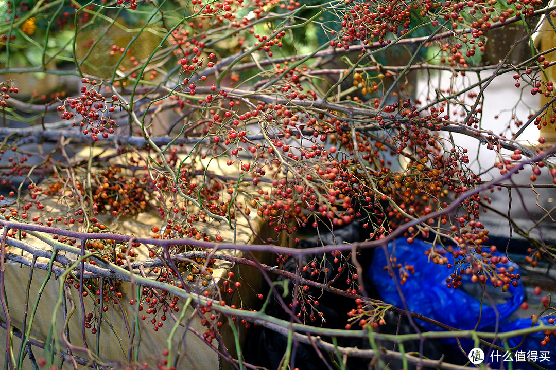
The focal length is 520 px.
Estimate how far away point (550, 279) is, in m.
0.745
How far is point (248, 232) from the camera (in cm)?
63.9
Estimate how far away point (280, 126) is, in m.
0.529
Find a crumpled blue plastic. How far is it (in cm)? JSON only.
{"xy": [437, 291], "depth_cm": 74.3}
